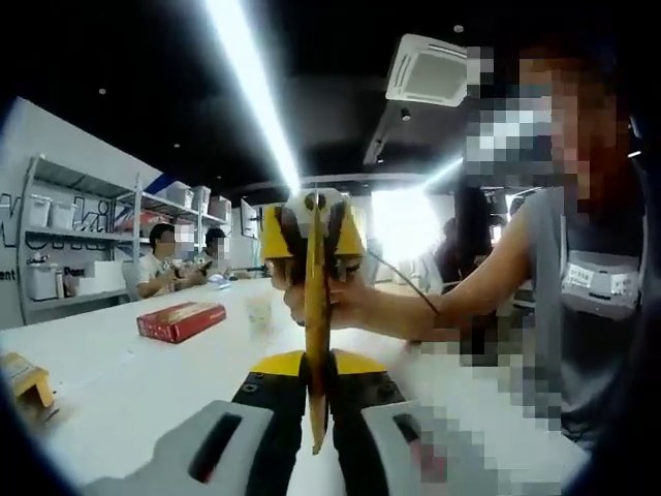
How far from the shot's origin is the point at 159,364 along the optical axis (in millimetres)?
270

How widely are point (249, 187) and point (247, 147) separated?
1682 millimetres

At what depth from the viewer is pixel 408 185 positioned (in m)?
5.161

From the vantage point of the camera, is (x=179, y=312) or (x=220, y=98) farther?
(x=220, y=98)

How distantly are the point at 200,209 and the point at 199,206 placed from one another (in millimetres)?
57

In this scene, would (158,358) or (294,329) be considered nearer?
(158,358)

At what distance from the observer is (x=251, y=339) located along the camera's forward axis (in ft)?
1.452

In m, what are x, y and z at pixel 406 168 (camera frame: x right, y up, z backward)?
(1.754, 1.842, -4.414)

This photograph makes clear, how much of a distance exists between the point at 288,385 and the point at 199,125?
318.0 centimetres

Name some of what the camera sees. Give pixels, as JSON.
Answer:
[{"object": "long white counter", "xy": [124, 381]}]

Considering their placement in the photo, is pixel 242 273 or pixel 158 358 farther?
pixel 242 273

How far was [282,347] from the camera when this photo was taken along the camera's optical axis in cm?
40.1

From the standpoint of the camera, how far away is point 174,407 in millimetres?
168

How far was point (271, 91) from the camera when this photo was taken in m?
1.960

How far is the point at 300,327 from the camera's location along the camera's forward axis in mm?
531

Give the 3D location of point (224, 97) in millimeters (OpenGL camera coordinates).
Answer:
(-1159, 1734, -1813)

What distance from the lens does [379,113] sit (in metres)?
2.501

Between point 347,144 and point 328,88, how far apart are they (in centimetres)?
141.5
